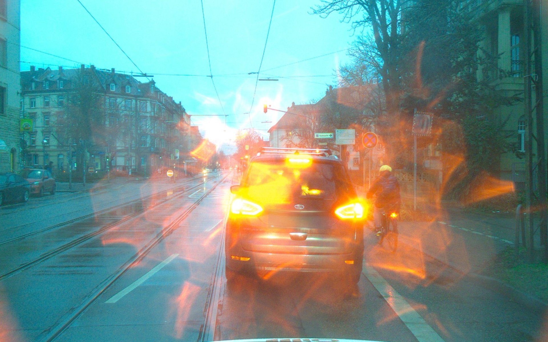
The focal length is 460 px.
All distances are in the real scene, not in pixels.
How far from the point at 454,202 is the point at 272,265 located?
54.5 feet

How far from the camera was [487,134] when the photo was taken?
16549 mm

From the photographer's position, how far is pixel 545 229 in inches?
275

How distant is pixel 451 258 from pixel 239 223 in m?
4.78

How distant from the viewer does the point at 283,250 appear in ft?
17.8

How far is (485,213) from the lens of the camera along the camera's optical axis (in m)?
15.4

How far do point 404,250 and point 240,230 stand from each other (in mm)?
4588

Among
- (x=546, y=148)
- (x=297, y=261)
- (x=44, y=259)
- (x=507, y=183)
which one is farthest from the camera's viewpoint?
(x=507, y=183)

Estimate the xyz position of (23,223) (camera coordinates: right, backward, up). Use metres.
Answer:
(-7.32, -13.25, -1.52)

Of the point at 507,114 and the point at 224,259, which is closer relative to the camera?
the point at 224,259

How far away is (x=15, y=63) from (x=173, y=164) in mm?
16453

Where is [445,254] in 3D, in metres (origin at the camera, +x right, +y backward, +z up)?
(3.22, -8.87, -1.58)

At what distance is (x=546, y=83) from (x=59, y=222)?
489 inches

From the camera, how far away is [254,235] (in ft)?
18.3

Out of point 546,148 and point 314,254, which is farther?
point 546,148

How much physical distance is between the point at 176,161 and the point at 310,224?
1697 inches

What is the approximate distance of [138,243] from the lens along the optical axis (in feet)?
30.8

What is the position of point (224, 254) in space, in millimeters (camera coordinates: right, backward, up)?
(-643, -5462, -975)

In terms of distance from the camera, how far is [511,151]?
72.4 feet

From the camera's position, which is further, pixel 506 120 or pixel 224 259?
pixel 506 120

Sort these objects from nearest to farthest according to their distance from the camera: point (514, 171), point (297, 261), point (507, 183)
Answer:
point (297, 261) < point (514, 171) < point (507, 183)

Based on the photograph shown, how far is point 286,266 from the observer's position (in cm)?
544

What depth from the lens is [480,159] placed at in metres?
16.6
